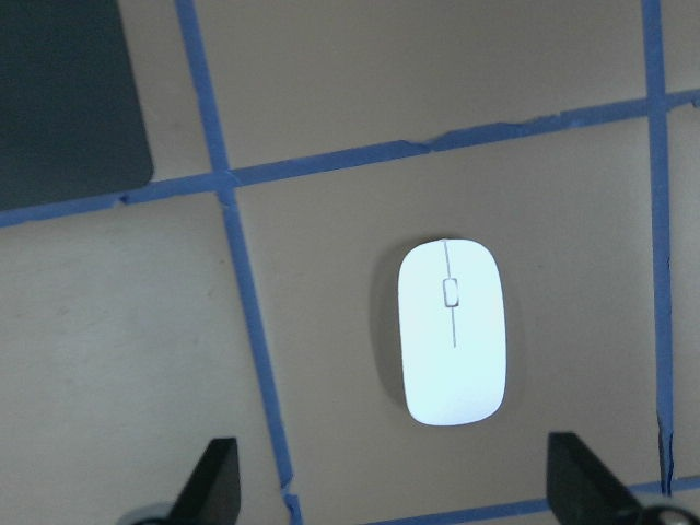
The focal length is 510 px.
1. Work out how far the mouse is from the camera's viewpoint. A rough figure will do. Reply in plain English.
The z-distance from the camera to the mouse is 29 cm.
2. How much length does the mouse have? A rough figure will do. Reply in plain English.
In the real world, the longest dimension of the mouse is about 11 cm.
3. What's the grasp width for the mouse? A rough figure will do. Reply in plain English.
The mouse is roughly 6 cm across.
